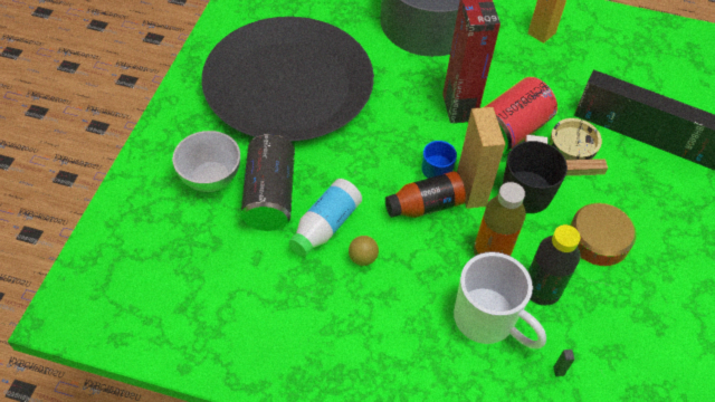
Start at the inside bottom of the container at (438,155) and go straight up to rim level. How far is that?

1.2 inches

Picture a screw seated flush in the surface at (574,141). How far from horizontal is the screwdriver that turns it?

90°

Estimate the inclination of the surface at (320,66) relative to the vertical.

90°

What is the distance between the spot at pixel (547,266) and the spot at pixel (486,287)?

3.9 inches

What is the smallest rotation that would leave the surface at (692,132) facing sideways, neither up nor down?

0°

